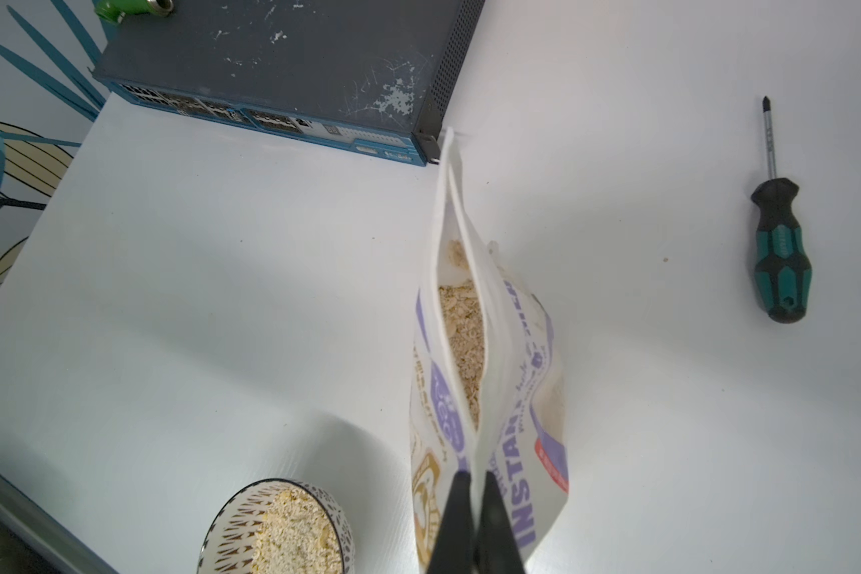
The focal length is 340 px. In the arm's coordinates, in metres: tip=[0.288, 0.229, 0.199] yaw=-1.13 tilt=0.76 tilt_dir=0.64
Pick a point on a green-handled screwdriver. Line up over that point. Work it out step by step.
Green-handled screwdriver: pixel (782, 268)
Spot straight below the gripper: (515, 432)
Gap right in the image ≈ 0.189 m
Gap up in the image ≈ 0.108 m
Image right, in the arm's axes = (cos(yaw), sin(yaw)) = (cos(-1.13), sin(-1.13)) = (0.427, -0.904)
Image up, in the arm's axes = (-sin(yaw), cos(yaw)) = (0.904, 0.427)
Move = gap right × image right + gap up × image up = 0.189 × (0.427, -0.904) + 0.108 × (0.904, 0.427) = (0.178, -0.125) m
New position = tip + move = (0.288, 0.229) + (0.178, -0.125) = (0.466, 0.104) m
Length of the move = √(0.178² + (-0.125)²) = 0.218 m
Lined up to begin with (within 0.02 m)? 0.218 ≥ 0.02, so no
